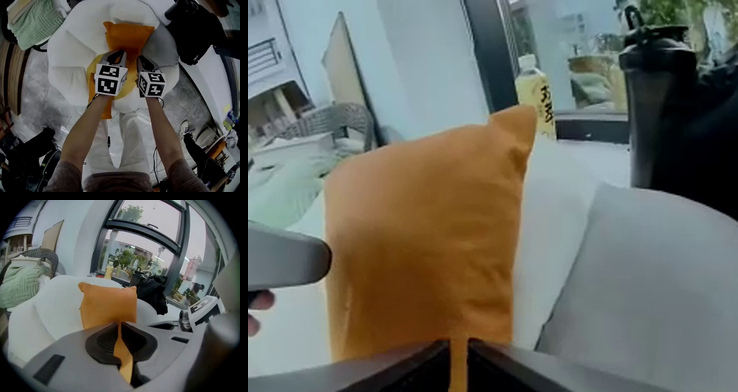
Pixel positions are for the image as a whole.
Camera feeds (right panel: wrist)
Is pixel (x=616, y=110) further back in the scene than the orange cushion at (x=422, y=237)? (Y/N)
Y
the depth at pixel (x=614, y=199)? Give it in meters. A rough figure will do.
Around 0.20 meters.
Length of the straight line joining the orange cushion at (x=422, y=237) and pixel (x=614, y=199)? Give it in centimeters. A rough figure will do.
They're about 17 centimeters apart.
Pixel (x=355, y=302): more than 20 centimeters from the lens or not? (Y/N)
N
